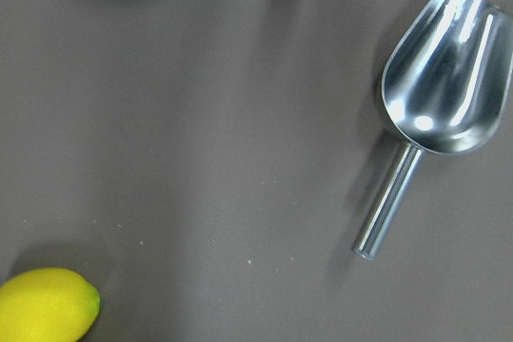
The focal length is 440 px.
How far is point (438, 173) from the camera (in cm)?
38.0
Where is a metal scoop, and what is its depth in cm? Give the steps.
Location: (446, 77)
Opposite edges: (361, 255), (488, 2)
Span in the image = sqrt((488 - 361)^2 + (255 - 2)^2) = 283 px
Real span: about 22.9 cm
Depth = focal length * real span / span in the image = 440 * 22.9 / 283 = 35.6 cm
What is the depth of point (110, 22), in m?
0.384
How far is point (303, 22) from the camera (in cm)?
37.9
